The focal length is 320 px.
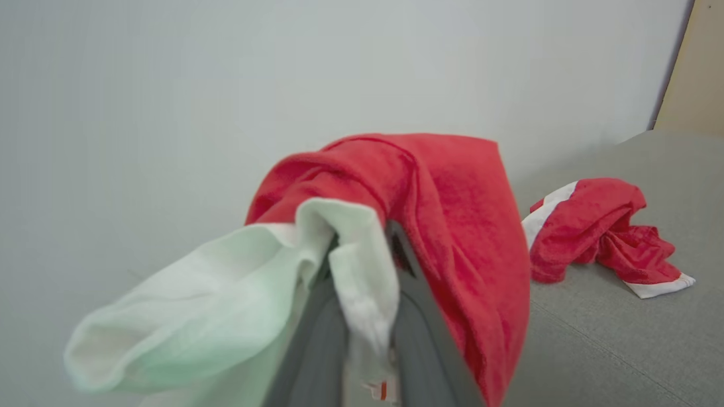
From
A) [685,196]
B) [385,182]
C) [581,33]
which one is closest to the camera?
[385,182]

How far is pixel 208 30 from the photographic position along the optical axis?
0.392 m

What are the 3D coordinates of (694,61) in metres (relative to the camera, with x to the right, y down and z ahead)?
(1.184, -0.508, 1.092)

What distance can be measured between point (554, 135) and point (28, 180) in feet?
3.650

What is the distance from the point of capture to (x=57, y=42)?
12.55 inches

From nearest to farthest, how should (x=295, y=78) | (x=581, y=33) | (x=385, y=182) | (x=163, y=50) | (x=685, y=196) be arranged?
(x=385, y=182) → (x=163, y=50) → (x=295, y=78) → (x=685, y=196) → (x=581, y=33)

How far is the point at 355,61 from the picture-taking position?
1.702 feet

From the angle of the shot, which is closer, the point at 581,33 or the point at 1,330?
the point at 1,330

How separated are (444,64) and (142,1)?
0.490 m

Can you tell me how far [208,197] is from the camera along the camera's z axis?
47.3 cm

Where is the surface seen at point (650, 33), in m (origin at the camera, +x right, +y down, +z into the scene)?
(0.959, -0.566, 1.030)

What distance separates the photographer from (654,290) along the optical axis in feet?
1.291

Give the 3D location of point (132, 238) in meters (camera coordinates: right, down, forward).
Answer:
(-0.316, 0.048, 0.434)

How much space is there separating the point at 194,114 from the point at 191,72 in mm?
52

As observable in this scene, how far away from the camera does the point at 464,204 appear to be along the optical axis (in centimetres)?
11.4

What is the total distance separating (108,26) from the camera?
33.8 centimetres

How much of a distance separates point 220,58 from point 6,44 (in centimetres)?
20.9

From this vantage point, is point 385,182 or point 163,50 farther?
point 163,50

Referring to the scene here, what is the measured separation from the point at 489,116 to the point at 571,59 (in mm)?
316

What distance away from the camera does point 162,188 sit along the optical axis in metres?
0.432

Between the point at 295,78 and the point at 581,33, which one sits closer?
the point at 295,78

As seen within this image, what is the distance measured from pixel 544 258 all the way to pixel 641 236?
136 mm

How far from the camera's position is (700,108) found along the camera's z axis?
1.113 metres
